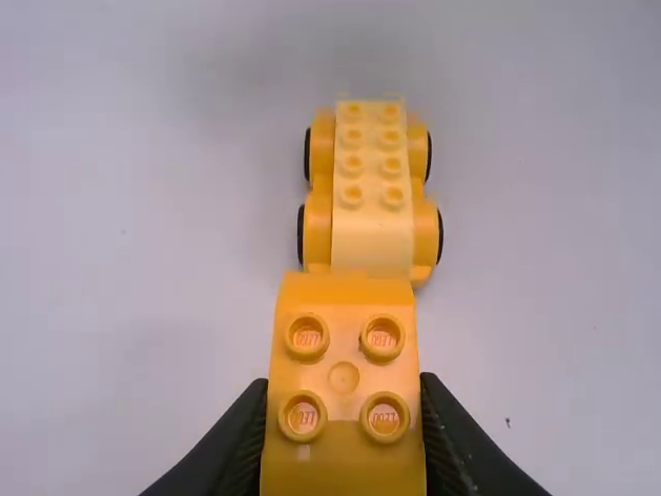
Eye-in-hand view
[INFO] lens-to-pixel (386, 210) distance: 15.8 cm
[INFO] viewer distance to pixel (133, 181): 21.5 cm
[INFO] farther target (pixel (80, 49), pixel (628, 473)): pixel (80, 49)
